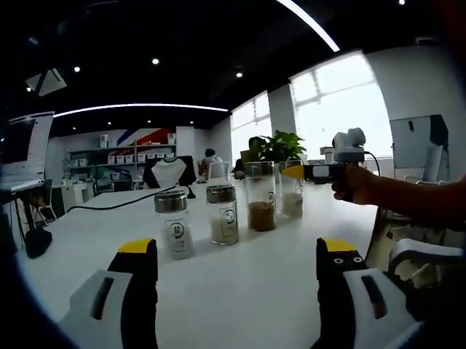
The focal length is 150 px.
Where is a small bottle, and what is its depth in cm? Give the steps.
Pixel: (220, 195)
Endpoints: (210, 215), (236, 213)
Size in the image = √((236 - 210)² + (215 - 213)²) = 26 px
Actual size ≈ 3.8 cm
Depth = focal length · actual size / size in the image = 150 · 3.8 / 26 = 21.9 cm
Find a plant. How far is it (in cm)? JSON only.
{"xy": [279, 148], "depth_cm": 97.2}
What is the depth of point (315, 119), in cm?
229.6
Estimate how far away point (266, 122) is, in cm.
329.8
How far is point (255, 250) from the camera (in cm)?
19.2
